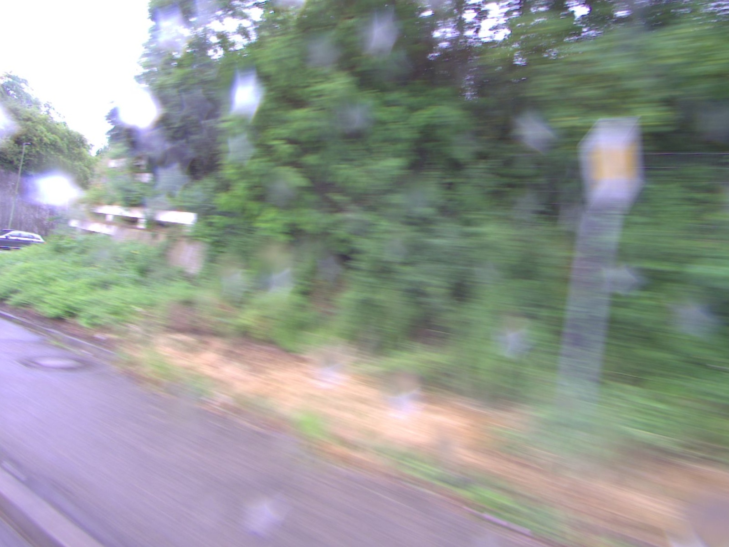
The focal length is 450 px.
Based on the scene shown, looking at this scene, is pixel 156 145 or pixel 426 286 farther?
pixel 156 145

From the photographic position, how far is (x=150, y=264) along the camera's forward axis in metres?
10.1

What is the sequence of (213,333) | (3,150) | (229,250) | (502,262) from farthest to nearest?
1. (3,150)
2. (229,250)
3. (213,333)
4. (502,262)

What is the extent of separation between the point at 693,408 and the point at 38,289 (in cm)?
1006

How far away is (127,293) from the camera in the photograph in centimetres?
790

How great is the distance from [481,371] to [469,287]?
145cm

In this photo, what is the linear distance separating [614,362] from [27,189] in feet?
152

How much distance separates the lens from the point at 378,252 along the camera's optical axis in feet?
20.1

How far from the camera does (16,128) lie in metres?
37.4

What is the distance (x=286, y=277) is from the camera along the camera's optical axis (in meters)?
7.53

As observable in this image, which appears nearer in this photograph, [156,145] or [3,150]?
[156,145]

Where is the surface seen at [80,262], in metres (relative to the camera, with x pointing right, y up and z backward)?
(-6.77, 0.24, -10.89)

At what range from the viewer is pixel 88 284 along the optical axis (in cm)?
866

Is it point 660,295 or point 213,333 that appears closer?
point 660,295

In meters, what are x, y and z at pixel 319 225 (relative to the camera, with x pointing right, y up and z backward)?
(-0.74, 0.75, -7.38)

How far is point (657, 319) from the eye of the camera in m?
4.48

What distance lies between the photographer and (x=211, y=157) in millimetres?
12717

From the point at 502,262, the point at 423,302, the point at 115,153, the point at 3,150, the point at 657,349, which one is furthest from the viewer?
the point at 3,150

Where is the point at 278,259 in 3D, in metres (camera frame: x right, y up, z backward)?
(-1.51, 0.24, -7.91)

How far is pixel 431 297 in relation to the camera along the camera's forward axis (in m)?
5.79

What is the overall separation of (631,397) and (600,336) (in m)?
0.83

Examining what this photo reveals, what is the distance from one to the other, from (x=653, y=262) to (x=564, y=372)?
1.45m

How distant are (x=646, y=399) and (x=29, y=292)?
402 inches
